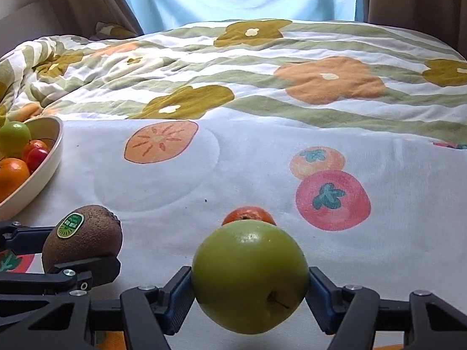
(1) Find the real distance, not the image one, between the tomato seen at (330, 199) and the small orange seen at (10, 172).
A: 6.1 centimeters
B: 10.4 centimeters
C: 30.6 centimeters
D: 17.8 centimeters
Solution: C
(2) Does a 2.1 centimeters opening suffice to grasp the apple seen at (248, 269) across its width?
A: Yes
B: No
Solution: B
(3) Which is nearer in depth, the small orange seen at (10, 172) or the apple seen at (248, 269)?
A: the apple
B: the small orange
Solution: A
